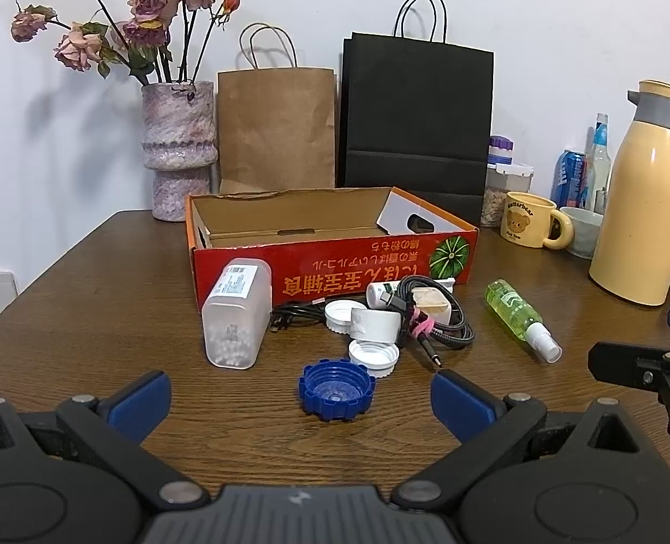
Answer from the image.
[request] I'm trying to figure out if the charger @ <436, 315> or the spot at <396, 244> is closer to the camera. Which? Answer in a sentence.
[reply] Depth-wise, of the charger @ <436, 315> and the spot at <396, 244>, the nearer is the charger @ <436, 315>.
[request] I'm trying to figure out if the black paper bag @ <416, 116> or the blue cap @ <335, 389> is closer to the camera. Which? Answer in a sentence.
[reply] Depth-wise, of the black paper bag @ <416, 116> and the blue cap @ <335, 389>, the nearer is the blue cap.
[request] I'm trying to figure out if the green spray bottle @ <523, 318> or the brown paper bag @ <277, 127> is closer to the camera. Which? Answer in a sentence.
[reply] Depth-wise, of the green spray bottle @ <523, 318> and the brown paper bag @ <277, 127>, the nearer is the green spray bottle.
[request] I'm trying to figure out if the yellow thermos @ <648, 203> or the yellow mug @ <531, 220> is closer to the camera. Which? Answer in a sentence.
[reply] Depth-wise, of the yellow thermos @ <648, 203> and the yellow mug @ <531, 220>, the nearer is the yellow thermos.
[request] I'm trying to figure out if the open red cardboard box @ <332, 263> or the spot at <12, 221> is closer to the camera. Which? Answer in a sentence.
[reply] Depth-wise, of the open red cardboard box @ <332, 263> and the spot at <12, 221>, the nearer is the open red cardboard box @ <332, 263>.
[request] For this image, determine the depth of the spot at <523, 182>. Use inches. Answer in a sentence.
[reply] The camera sees the spot at <523, 182> at a depth of 27.6 in.
